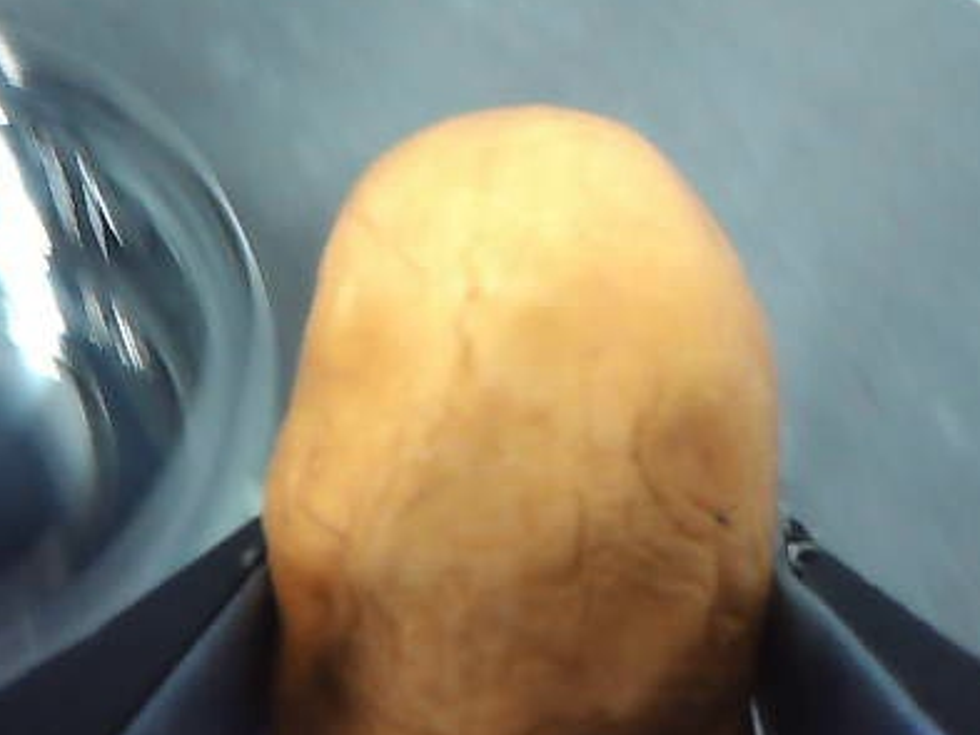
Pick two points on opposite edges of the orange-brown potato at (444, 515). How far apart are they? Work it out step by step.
Real size: about 4.8 cm
Edge pixels: (265, 515), (771, 515)
Size in pixels = 771 - 265 = 506 px
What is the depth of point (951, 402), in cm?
52.7
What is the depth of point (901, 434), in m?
0.513
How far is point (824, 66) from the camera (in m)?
0.610
